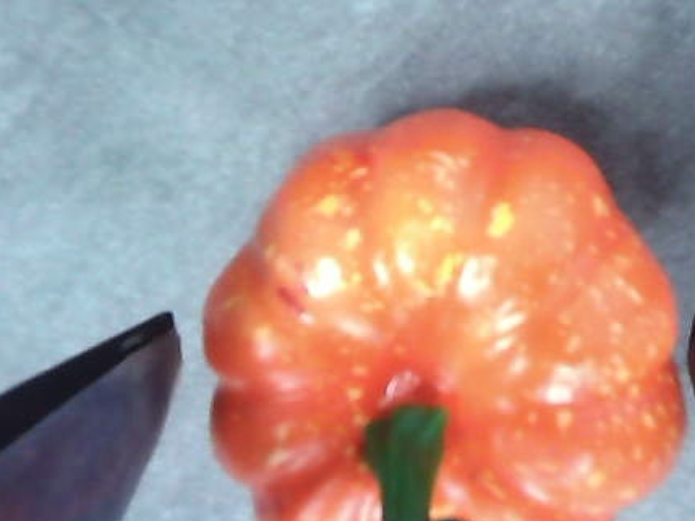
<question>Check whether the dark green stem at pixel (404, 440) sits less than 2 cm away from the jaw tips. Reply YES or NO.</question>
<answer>NO</answer>
